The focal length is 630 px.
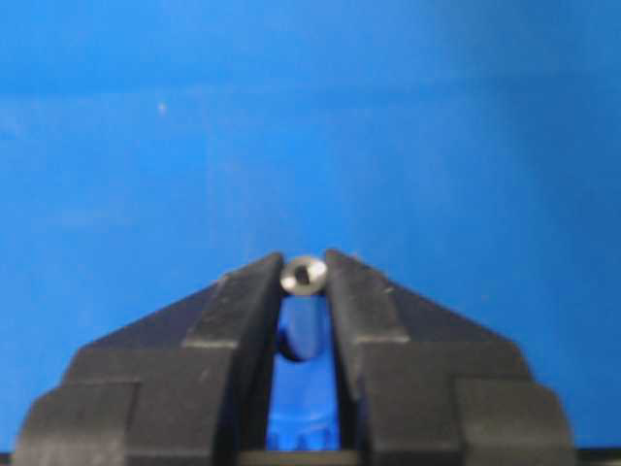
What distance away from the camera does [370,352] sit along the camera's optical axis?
97 mm

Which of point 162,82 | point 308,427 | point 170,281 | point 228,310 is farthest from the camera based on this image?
point 162,82

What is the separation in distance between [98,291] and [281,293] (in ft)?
0.435

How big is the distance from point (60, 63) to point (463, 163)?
0.665ft

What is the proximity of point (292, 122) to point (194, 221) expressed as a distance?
71mm

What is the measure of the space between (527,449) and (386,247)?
195mm

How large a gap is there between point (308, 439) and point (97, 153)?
0.163m

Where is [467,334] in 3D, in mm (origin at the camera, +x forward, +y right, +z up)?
(100, 25, -15)

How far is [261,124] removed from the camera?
0.986 ft

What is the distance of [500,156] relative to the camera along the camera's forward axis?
0.301 metres

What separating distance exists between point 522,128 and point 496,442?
0.260 meters

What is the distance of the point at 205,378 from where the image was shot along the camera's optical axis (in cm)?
9.0

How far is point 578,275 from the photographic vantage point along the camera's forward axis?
272mm

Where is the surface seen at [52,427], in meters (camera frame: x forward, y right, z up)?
(0.080, -0.032, -0.024)

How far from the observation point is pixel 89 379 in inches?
3.41

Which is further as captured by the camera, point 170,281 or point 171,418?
point 170,281

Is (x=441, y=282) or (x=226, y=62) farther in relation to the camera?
(x=226, y=62)

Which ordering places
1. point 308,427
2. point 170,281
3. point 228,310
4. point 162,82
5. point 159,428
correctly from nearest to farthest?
point 159,428, point 228,310, point 308,427, point 170,281, point 162,82

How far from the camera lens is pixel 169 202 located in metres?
0.275

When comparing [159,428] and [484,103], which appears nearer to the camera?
[159,428]

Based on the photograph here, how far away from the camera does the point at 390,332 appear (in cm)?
10.2

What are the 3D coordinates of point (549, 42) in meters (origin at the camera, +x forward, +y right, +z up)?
(0.344, 0.133, 0.109)

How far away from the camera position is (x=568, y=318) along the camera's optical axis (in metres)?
0.261
